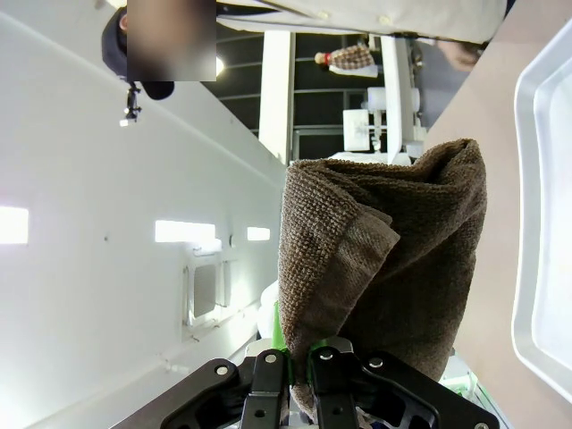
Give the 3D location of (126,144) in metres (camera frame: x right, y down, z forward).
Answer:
(-1.135, -0.547, 2.093)

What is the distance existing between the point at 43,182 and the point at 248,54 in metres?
4.753

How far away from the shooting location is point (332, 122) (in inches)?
213.36

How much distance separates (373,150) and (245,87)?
2.438 m

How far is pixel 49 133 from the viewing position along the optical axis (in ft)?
4.712

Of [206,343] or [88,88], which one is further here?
[206,343]

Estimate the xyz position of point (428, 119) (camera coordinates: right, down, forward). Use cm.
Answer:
(157.7, -112.9, 326.6)

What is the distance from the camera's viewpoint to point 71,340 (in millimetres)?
1534

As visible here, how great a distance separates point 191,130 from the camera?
2.955 metres

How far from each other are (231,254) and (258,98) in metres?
2.903

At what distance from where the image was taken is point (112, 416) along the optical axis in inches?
67.69

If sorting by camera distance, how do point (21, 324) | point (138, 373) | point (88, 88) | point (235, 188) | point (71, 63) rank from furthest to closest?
1. point (235, 188)
2. point (138, 373)
3. point (88, 88)
4. point (71, 63)
5. point (21, 324)

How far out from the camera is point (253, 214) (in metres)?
4.505

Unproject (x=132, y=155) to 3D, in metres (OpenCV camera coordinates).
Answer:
(-1.117, -0.482, 2.171)

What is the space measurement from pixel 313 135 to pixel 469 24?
5172 mm

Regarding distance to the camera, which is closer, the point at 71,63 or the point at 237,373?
the point at 237,373

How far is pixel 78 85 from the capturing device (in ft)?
5.260

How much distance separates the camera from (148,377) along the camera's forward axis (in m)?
2.184

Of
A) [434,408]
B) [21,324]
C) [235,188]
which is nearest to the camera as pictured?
[434,408]

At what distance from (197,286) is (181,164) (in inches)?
45.92

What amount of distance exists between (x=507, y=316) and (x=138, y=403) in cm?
250.9

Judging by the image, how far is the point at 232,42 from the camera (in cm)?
526.3
